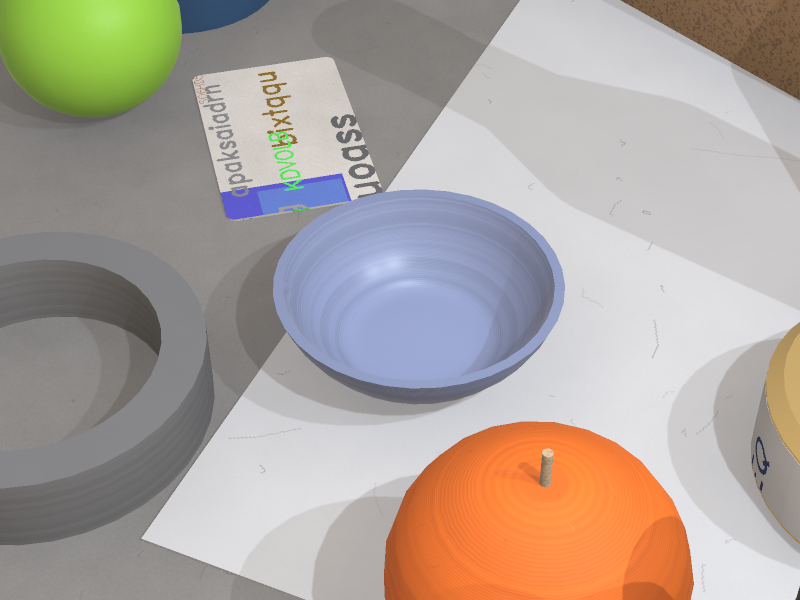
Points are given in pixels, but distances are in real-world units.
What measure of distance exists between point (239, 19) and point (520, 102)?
0.12 metres

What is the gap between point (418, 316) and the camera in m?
0.46

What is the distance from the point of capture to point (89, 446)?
1.306 feet

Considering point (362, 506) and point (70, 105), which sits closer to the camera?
point (362, 506)

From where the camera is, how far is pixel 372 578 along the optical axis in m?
0.39

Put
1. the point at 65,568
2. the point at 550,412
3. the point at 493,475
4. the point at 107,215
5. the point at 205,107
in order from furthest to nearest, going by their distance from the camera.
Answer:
the point at 205,107
the point at 107,215
the point at 550,412
the point at 65,568
the point at 493,475

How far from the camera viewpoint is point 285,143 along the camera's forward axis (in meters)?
0.53

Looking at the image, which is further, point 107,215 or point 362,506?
point 107,215

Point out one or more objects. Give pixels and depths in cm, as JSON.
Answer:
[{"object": "bowl", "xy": [418, 294], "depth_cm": 46.7}]

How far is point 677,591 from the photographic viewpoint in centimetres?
33.3

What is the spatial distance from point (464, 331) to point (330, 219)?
5.4 cm

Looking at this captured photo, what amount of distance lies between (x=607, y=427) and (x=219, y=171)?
0.17 meters

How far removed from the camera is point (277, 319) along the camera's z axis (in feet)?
1.53

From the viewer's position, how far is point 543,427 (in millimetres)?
350

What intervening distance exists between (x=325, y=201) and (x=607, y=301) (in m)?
0.10

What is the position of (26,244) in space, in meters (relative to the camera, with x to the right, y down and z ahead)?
(-0.114, -0.017, 0.457)

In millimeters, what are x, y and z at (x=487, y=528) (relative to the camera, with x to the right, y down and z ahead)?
(19, 50, 326)

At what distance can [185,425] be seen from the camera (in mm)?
416
